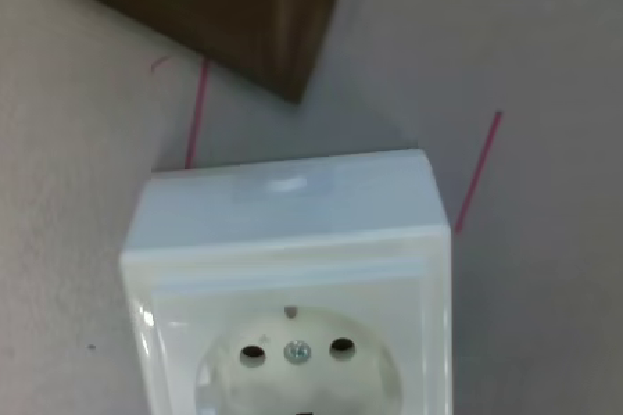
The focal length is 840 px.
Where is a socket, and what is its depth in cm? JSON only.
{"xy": [289, 283], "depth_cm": 15.1}
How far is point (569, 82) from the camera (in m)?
0.18
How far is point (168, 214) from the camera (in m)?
0.17
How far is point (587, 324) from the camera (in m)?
0.21
